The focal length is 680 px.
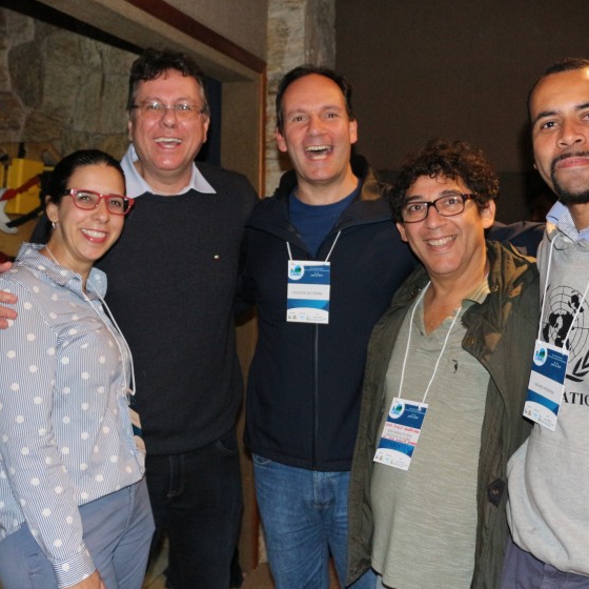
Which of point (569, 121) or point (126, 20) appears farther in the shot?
point (126, 20)

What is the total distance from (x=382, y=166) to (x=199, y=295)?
229cm

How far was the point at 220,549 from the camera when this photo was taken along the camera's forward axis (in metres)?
2.33

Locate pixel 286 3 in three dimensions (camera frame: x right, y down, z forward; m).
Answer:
(-0.04, -1.56, 3.62)

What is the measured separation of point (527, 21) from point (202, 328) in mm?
2949

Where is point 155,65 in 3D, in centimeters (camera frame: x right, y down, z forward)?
(-46, -76, 224)

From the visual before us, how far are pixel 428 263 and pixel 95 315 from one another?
94 centimetres

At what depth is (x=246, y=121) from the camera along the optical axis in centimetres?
356

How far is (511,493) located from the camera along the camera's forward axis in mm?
1669

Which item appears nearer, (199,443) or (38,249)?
(38,249)

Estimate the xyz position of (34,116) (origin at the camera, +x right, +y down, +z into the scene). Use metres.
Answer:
(-1.65, -1.13, 4.30)

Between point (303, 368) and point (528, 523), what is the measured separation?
0.82 m

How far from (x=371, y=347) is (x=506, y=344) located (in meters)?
0.44

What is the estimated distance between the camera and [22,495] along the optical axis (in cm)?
160

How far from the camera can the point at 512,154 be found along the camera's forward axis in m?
4.05

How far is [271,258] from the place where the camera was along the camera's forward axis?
2.28 metres

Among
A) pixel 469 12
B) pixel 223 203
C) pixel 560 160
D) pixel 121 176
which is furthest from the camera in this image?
pixel 469 12

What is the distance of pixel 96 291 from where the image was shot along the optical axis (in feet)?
6.56

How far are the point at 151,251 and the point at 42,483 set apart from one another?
846 mm

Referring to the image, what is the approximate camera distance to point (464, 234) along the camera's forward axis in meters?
1.87

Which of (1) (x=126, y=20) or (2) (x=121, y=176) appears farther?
(1) (x=126, y=20)

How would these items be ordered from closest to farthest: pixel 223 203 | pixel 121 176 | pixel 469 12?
pixel 121 176
pixel 223 203
pixel 469 12

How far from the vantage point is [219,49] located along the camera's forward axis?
10.3 ft
